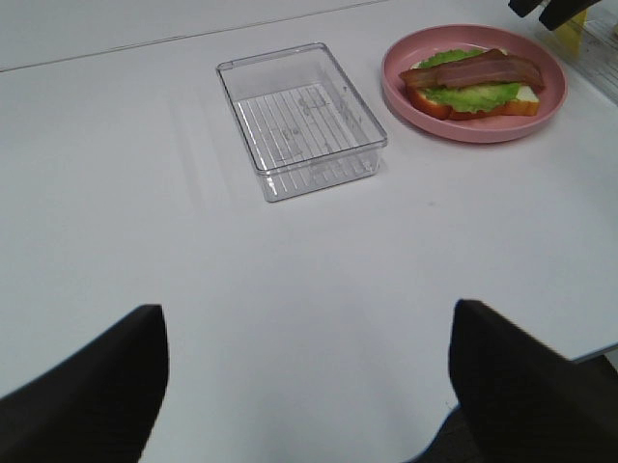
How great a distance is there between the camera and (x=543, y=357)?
3.52 inches

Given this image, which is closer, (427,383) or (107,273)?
(427,383)

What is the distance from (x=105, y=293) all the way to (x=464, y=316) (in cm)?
36.6

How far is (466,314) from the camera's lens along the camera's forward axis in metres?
0.11

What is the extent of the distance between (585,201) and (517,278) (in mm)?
125

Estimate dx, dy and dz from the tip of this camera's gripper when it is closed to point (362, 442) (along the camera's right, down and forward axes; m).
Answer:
(0.038, 0.127, 0.207)

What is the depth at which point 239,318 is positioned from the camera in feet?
1.28

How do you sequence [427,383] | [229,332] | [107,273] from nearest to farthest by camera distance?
[427,383]
[229,332]
[107,273]

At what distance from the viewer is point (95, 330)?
0.39 m

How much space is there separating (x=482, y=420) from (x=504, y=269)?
34.1 cm

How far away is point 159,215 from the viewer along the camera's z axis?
1.522ft

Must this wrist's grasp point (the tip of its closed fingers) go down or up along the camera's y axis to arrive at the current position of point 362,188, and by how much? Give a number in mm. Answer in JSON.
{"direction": "up", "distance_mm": 54}

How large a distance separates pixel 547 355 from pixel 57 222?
1.532 ft

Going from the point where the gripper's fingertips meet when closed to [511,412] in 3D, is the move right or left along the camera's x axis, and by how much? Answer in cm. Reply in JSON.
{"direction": "right", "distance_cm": 3.9}

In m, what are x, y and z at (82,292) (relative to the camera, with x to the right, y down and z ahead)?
(-0.191, 0.070, 0.409)

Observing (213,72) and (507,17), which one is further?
(507,17)

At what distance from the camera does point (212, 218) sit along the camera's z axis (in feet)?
1.51

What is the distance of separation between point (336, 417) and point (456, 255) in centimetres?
17.8

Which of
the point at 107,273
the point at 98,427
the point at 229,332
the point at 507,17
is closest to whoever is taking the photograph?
the point at 98,427

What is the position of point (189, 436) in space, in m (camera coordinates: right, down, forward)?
(-0.081, 0.157, 0.333)

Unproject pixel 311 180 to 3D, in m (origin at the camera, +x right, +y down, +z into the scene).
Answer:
(0.004, -0.029, 0.471)

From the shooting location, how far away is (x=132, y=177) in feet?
1.63

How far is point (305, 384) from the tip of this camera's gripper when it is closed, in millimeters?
253

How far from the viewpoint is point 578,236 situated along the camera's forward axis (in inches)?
17.29

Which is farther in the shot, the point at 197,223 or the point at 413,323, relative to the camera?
the point at 197,223

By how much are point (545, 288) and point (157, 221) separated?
1.154ft

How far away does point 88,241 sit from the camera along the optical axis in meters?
0.44
